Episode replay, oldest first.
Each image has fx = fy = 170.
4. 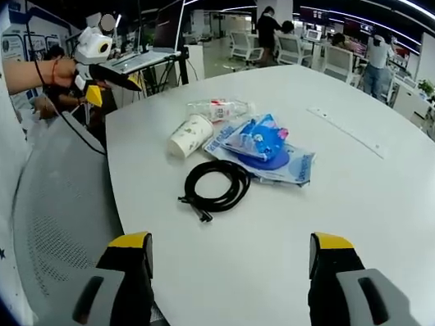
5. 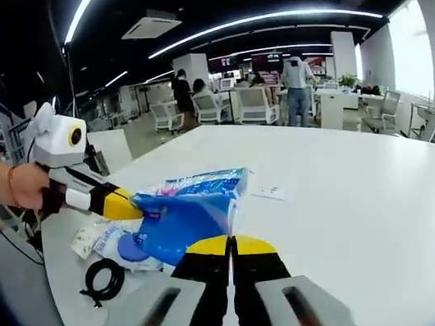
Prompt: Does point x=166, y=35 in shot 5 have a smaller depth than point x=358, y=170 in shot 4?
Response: no

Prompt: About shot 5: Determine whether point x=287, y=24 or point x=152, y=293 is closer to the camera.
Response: point x=152, y=293

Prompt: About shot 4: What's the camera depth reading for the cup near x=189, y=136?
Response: about 32.3 centimetres

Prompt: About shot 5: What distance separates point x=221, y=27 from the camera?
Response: about 329.1 centimetres

